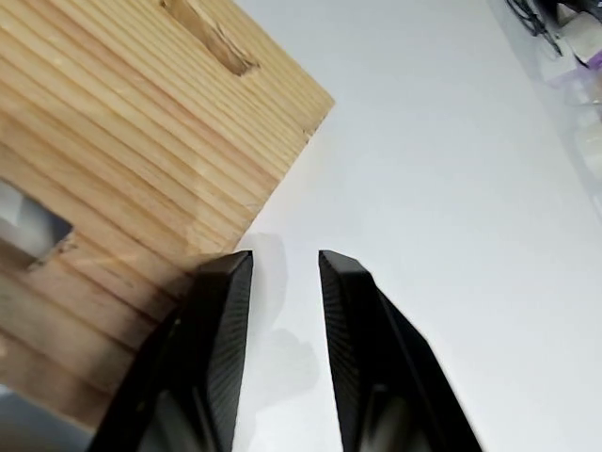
**Need the farther of the surface at <166, 24> and the surface at <54, 108> from the camera.**
surface at <166, 24>

**Distance of the surface at <169, 201> from camera < 0.2 m?**
Yes

**Which one is more in the foreground, the surface at <94, 130> or the surface at <218, 123>?**
surface at <94, 130>

